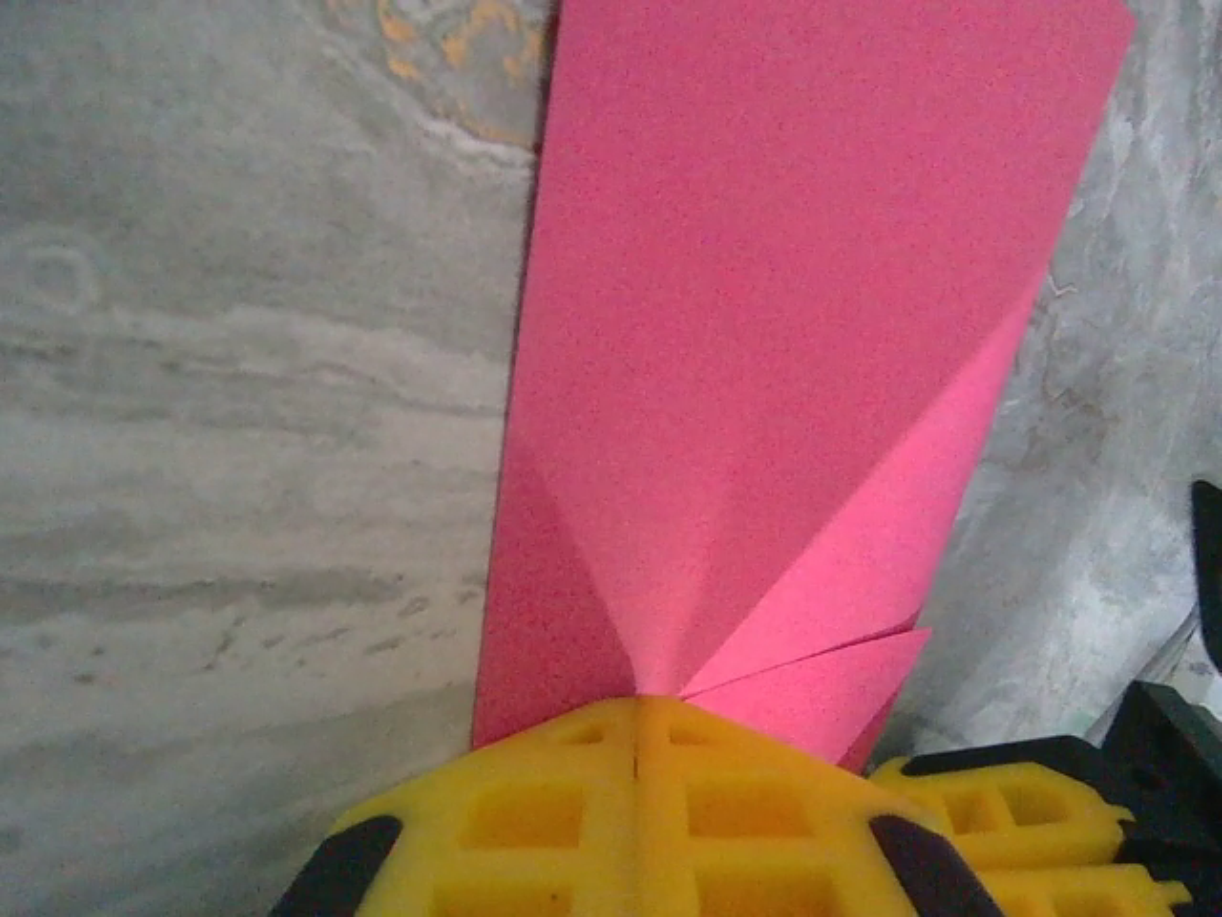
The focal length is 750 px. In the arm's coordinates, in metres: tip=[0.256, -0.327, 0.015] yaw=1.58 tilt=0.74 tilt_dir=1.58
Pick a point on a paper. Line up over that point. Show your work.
Paper: pixel (799, 205)
Where the gripper would land: (622, 734)
Error right in the picture: about 0.024 m
Error up in the picture: about 0.062 m
Picture right, in the arm's axes = (cos(yaw), sin(yaw)) = (cos(1.58), sin(1.58)) = (-0.009, 1.000)
Picture up, in the arm's axes = (-sin(yaw), cos(yaw)) = (-1.000, -0.009)
Move = error right * picture right + error up * picture up = 0.024 * (-0.009, 1.000) + 0.062 * (-1.000, -0.009) = (-0.062, 0.023) m
Goal = tip + move = (0.256, -0.327) + (-0.062, 0.023) = (0.194, -0.304) m
Distance to move = sqrt((-0.062)^2 + 0.023^2) = 0.066 m
Lined up before the move (within 0.02 m)? 0.066 >= 0.02, so no
